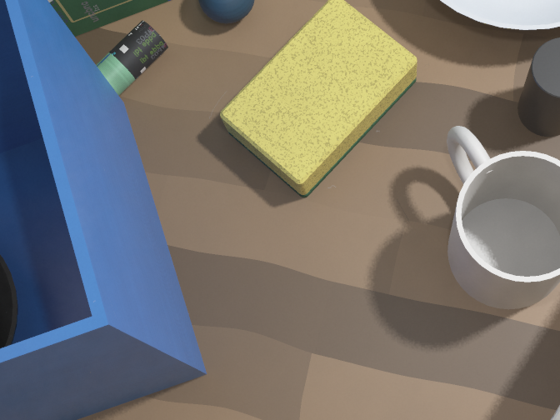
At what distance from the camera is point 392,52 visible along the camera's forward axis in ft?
2.047

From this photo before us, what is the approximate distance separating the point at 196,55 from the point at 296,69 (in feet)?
0.287

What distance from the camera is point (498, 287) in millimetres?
549

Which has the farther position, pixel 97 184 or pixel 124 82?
pixel 124 82

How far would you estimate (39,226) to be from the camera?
656mm

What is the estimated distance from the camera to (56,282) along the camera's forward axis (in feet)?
2.113

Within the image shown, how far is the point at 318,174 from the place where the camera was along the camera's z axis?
24.59 inches

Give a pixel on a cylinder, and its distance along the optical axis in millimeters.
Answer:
[557, 86], 569 millimeters

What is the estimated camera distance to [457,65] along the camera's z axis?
0.654 metres

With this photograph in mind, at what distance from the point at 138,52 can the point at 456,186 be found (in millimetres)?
233

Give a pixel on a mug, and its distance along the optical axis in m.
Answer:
[515, 222], 0.617 m

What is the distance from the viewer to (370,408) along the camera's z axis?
60.1cm

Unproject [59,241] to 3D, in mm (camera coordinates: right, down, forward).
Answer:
(-149, 21, 651)

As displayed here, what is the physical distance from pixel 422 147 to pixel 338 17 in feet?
0.337

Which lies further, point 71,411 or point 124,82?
point 124,82

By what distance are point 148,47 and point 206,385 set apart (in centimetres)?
23.2

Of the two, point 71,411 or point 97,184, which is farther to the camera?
point 71,411

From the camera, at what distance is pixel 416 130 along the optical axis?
2.117 feet

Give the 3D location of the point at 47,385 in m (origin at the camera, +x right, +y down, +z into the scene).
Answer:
(-0.118, 0.089, 0.487)

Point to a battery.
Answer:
(132, 57)
